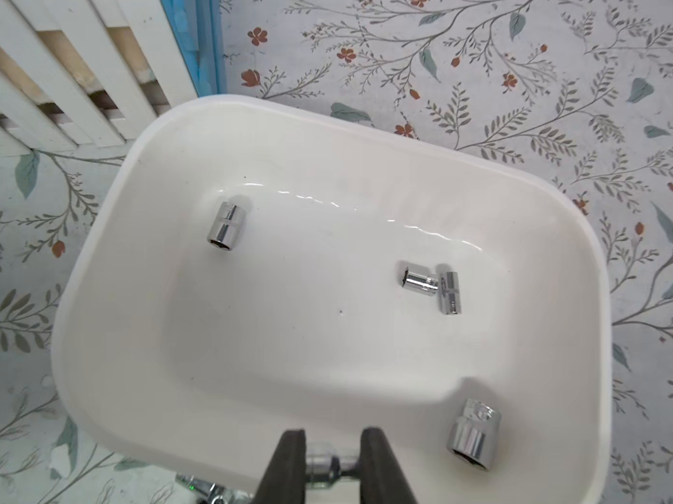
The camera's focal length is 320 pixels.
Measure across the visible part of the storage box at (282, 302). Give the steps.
Real size ≈ 25.6 cm
Endpoints: (82, 249), (611, 390)
Size in pixels = √((611 - 82)² + (390 - 249)²) = 547 px
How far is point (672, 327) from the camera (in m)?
0.22
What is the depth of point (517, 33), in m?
0.28
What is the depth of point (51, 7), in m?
0.14
